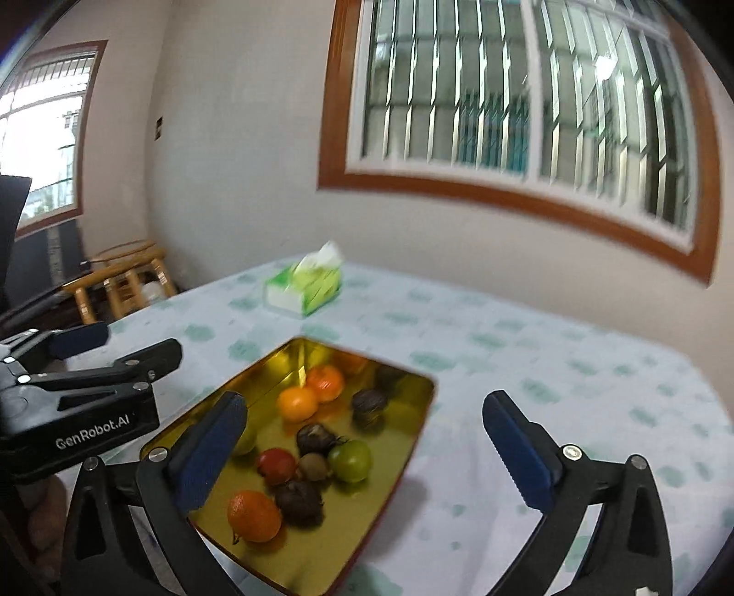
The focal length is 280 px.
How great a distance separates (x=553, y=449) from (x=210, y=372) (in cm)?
36.9

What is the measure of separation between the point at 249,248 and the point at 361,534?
1.396 m

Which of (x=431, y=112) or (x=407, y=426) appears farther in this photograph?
(x=431, y=112)

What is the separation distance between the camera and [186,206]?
1564 mm

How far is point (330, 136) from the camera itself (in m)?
0.920

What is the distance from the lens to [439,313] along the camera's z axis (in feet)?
1.779

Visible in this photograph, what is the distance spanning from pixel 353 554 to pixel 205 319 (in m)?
0.452

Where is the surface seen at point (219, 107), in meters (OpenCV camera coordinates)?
(-0.825, -1.163, 1.127)

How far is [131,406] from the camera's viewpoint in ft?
0.242

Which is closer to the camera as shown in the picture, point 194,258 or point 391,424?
point 391,424

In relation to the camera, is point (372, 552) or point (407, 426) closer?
point (372, 552)

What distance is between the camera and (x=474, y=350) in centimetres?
42.2

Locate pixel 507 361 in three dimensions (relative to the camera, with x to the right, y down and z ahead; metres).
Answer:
(0.221, 0.077, 0.398)

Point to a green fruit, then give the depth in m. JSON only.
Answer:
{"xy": [351, 461], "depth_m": 0.202}

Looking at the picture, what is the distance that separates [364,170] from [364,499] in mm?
994

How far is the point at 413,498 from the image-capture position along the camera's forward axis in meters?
0.198

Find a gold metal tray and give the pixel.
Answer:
(425, 394)

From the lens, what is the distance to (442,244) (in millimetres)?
866

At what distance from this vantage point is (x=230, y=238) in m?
1.392

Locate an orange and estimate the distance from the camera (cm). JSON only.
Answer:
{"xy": [253, 516], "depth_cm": 13.9}
